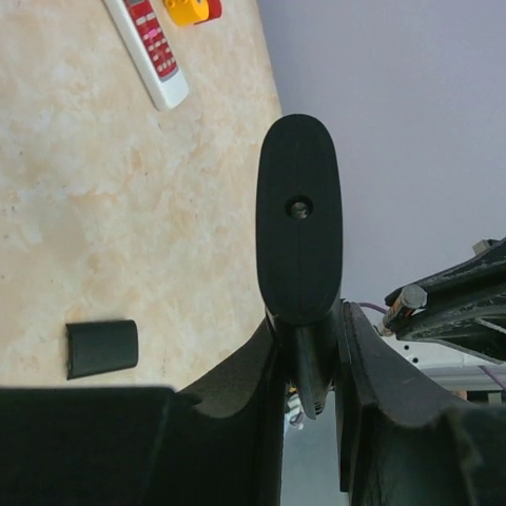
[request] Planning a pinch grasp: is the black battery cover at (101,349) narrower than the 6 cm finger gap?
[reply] Yes.
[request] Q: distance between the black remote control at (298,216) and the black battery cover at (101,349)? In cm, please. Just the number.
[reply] 31.4
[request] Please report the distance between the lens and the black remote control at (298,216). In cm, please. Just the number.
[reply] 8.3
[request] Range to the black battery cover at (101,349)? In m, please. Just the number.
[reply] 0.342
